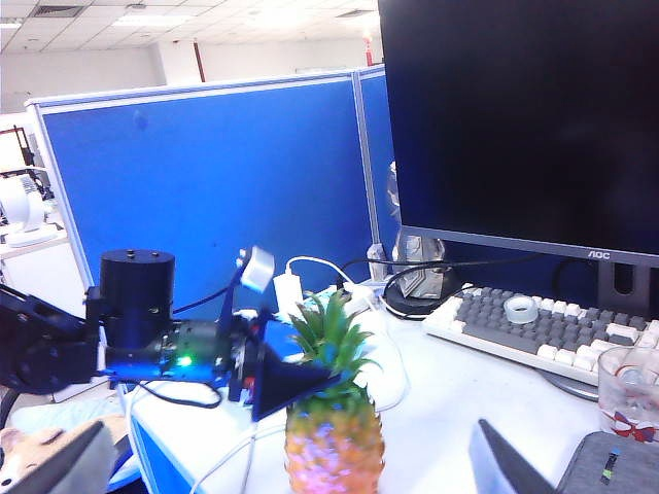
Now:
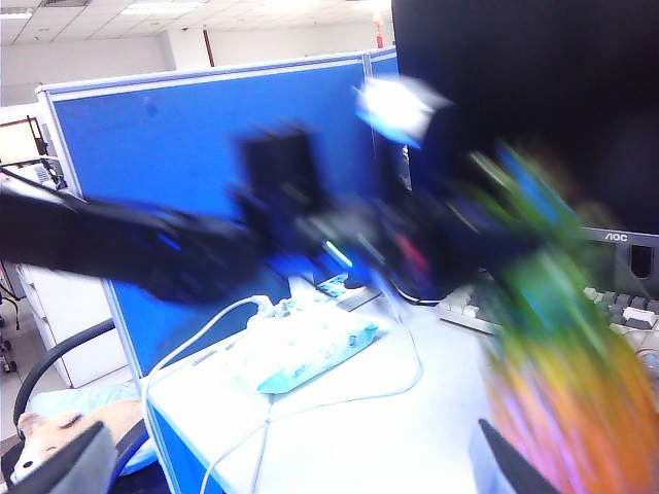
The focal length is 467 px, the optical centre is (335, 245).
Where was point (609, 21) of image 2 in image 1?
[591, 46]
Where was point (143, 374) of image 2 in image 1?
[128, 388]
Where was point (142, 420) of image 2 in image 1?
[126, 436]
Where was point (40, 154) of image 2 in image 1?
[26, 165]
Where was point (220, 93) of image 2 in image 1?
[211, 108]
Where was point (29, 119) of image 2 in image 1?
[16, 129]
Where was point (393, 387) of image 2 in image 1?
[381, 403]
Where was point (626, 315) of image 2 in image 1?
[609, 331]
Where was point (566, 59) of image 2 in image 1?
[550, 82]
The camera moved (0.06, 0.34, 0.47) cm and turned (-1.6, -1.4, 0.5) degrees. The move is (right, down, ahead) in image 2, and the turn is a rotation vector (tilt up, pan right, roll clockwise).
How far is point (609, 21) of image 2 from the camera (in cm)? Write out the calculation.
Same point in image 1: (591, 46)
Lens distortion: small
With the camera's turn undone = (591, 46) rotated by (1.6, 1.4, -0.5) degrees = (608, 25)
Shift in y = 25 - 21 = 4 px, too small to triangulate
Depth ≈ 49.7 cm
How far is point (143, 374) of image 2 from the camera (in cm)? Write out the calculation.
Same point in image 1: (128, 388)
Lens distortion: small
With the camera's turn undone = (128, 388) rotated by (1.6, 1.4, -0.5) degrees = (144, 374)
Shift in x = 144 - 143 = 1 px, too small to triangulate
Depth ≈ 77.5 cm
